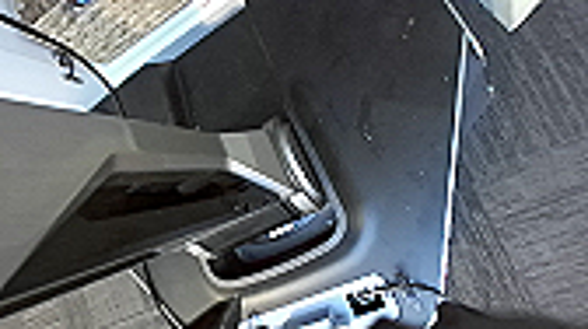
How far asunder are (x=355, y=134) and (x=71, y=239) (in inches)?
13.24

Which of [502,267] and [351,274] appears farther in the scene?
[502,267]

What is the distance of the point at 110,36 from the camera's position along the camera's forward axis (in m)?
0.725

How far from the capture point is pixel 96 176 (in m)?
0.147

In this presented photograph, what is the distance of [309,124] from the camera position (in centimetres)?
42.8

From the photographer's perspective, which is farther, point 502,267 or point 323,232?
point 502,267

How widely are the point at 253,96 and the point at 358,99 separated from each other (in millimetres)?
178

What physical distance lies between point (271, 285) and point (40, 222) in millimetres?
343

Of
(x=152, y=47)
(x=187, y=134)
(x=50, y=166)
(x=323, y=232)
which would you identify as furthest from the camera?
(x=152, y=47)

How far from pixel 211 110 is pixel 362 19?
279 mm

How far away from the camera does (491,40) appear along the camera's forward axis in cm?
61.5

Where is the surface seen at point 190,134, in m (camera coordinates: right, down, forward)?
(-0.072, -0.025, 0.232)

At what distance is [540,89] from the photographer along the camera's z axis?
0.589 m

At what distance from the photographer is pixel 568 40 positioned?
1.888ft

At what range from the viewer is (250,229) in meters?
0.389

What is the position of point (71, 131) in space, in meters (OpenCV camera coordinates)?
(-0.100, -0.017, 0.143)

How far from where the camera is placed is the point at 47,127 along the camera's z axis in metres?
0.133

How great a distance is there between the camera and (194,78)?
1.854ft

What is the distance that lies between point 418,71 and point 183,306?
0.477 m

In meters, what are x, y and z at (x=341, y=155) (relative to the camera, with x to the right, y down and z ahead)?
(0.074, -0.015, 0.406)

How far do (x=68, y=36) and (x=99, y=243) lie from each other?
0.749 meters

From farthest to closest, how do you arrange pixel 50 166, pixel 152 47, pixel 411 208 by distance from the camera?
1. pixel 152 47
2. pixel 411 208
3. pixel 50 166

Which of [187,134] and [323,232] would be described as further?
[323,232]
